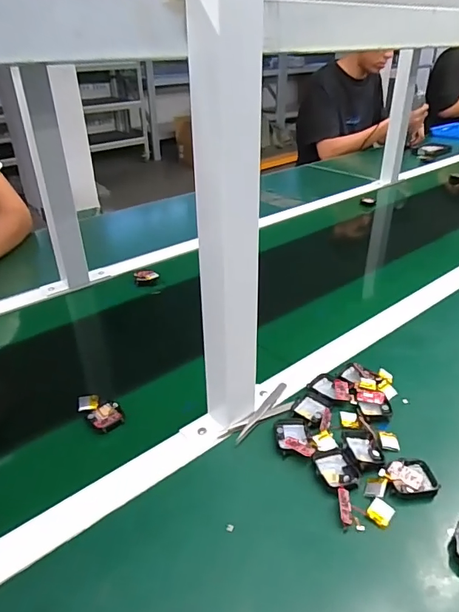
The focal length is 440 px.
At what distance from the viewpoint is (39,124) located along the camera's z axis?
631 mm

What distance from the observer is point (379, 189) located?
4.113ft

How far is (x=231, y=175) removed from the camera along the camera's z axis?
1.145ft

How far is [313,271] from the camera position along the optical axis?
6.605 ft

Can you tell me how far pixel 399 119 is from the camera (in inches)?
45.65

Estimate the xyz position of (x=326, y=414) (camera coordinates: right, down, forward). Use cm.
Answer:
(10.8, 12.0, 48.9)

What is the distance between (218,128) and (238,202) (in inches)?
2.35

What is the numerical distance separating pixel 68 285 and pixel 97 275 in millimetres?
55

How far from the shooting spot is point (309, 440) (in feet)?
1.505

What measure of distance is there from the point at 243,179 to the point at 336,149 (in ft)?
4.665

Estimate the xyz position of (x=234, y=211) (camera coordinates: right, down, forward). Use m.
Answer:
(0.004, -0.078, 0.362)

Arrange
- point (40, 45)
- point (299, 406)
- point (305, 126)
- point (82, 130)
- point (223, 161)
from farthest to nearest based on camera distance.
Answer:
point (82, 130)
point (305, 126)
point (299, 406)
point (223, 161)
point (40, 45)

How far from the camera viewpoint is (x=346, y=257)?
200.7 centimetres

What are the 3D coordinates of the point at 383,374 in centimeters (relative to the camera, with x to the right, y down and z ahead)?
(18.9, 8.4, 54.1)

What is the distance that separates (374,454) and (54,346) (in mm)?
585

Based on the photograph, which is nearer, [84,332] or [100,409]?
[100,409]

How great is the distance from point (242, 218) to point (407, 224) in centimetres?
234.2

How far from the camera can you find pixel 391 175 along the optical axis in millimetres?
1225

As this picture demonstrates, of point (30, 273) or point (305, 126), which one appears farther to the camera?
point (305, 126)

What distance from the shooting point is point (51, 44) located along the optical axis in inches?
10.62

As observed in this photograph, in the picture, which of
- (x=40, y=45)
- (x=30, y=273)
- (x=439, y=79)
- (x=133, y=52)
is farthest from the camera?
(x=439, y=79)

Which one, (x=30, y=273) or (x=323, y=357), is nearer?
(x=323, y=357)

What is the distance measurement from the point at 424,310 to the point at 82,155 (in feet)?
7.620
